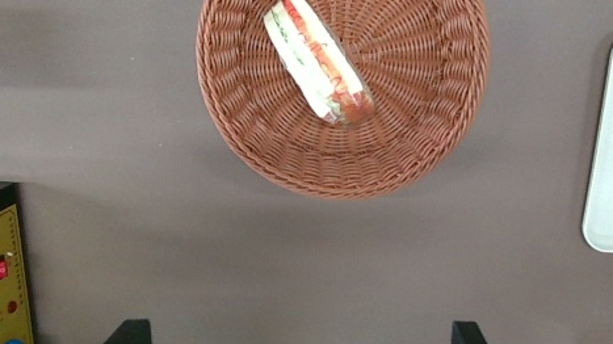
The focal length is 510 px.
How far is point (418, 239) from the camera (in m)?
0.618
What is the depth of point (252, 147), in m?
0.542
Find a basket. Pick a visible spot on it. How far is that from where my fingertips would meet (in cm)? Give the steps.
Where the fingertips would meet: pixel (305, 328), depth ≈ 16.3 cm
Basket: pixel (445, 107), depth ≈ 54.5 cm
Forward = object depth - fingertip depth = 54.5 - 16.3 = 38.2 cm
Right of the fingertips ≈ 12.1 cm
Down from the fingertips ≈ -11.5 cm
Distance = √(forward² + right² + down²) = √(38.2² + 12.1² + (-11.5)²) = 41.7 cm
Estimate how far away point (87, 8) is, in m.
0.547
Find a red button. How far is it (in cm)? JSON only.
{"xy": [12, 307], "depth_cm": 58.5}
